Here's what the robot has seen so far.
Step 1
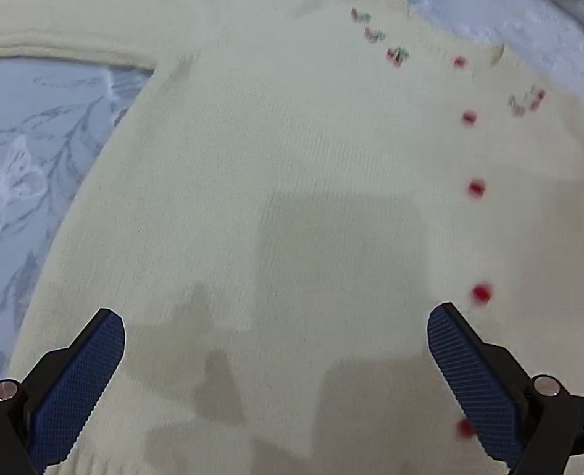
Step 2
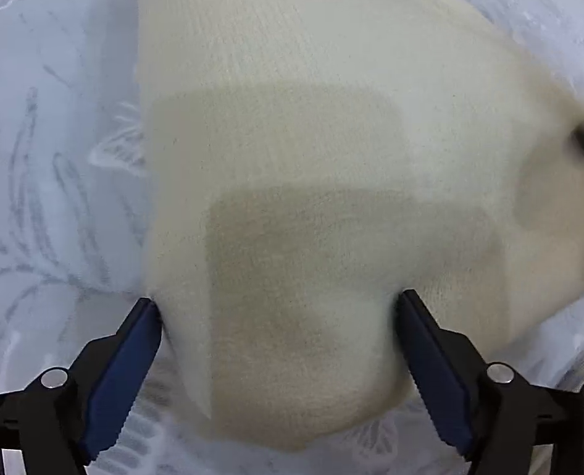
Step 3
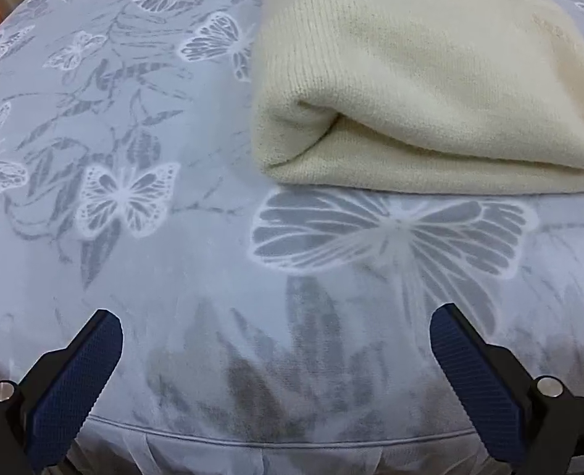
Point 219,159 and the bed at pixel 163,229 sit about 5.6 centimetres from each other.
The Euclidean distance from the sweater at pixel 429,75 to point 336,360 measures 14.1 centimetres.
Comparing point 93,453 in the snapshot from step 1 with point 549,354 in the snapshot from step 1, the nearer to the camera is point 93,453 in the snapshot from step 1.
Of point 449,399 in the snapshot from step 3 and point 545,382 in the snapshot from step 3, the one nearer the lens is point 545,382 in the snapshot from step 3.
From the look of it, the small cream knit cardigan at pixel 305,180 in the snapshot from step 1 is 24.2 centimetres from the camera.
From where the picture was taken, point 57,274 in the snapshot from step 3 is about 18.8 centimetres away.
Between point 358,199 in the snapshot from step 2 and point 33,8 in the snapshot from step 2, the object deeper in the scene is point 33,8 in the snapshot from step 2.
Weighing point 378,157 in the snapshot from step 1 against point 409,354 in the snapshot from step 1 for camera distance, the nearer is point 409,354 in the snapshot from step 1.
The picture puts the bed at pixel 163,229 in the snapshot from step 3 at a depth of 20.0 centimetres.
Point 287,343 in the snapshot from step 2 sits 11.1 centimetres from the camera.
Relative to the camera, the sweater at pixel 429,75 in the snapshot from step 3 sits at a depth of 16.4 centimetres.
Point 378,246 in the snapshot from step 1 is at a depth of 22.6 centimetres.
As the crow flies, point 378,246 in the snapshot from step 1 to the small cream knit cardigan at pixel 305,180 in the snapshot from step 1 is 6.3 centimetres.
